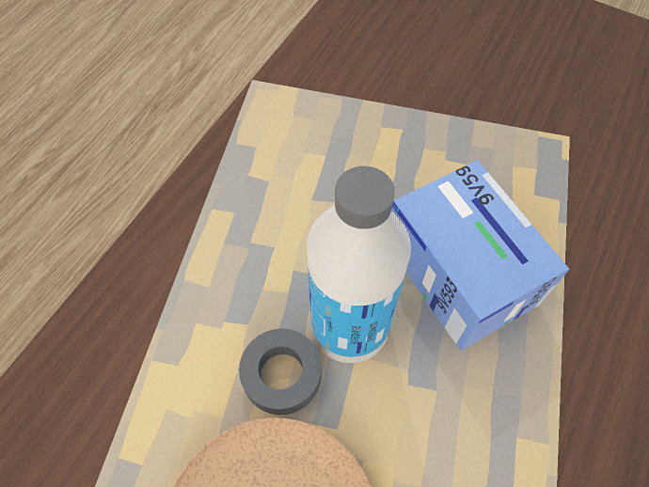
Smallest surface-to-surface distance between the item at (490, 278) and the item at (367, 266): 3.3 centimeters
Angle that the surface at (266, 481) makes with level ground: 0°
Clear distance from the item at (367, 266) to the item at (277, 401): 0.5 centimeters
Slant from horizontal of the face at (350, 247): 65°
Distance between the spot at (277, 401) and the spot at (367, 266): 14.7 centimeters
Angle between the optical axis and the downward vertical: 29°
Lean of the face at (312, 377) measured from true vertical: 89°
